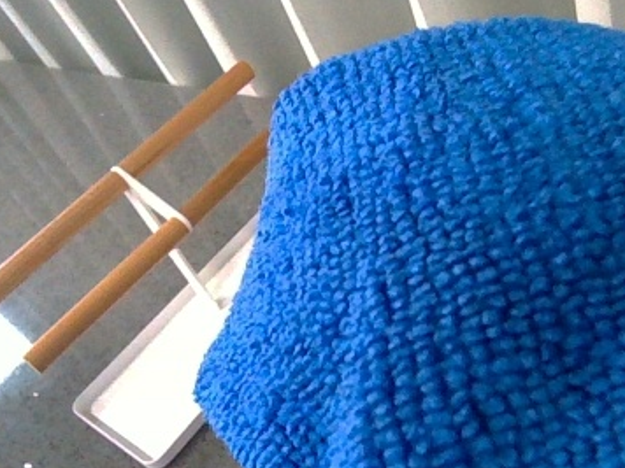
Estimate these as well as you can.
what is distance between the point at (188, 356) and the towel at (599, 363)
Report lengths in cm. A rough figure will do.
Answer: 48 cm
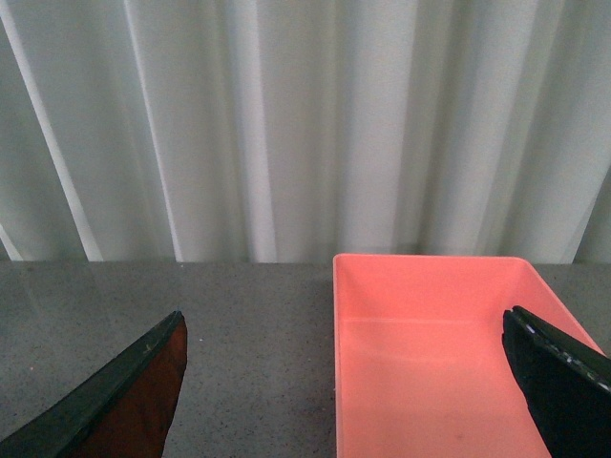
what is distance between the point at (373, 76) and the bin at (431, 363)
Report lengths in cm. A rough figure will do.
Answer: 38 cm
